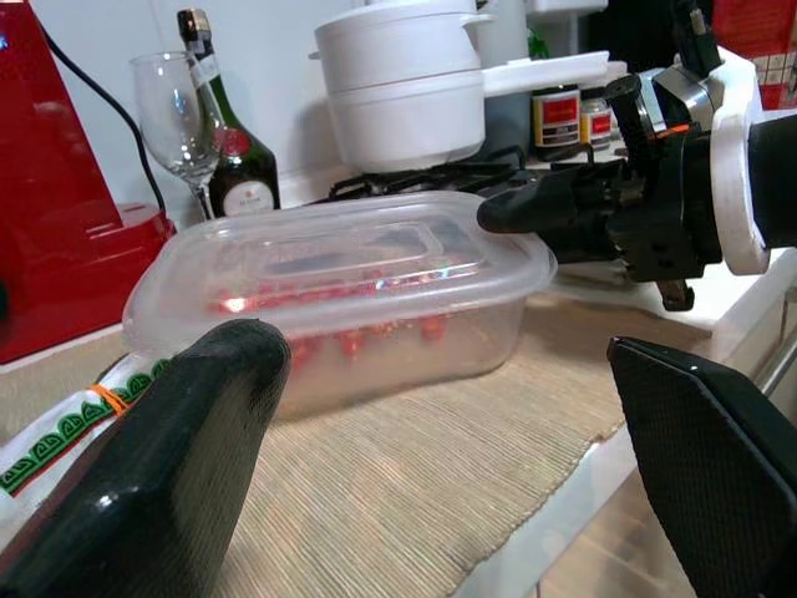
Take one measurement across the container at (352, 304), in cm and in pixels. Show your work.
Physical span ≈ 16.9 cm
Edge pixels: (125, 337), (551, 276)
Span in the image = √((551 - 125)² + (337 - 276)²) = 430 px
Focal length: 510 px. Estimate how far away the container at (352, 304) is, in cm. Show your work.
Distance from the camera = focal length × physical span / span in the image = 510 × 16.9 / 430 = 20.0 cm
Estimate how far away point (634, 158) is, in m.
0.188
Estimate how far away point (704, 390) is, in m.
0.071
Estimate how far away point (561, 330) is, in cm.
26.9
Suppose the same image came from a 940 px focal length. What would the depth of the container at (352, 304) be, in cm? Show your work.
Distance from the camera = focal length × physical span / span in the image = 940 × 16.9 / 430 = 36.9 cm
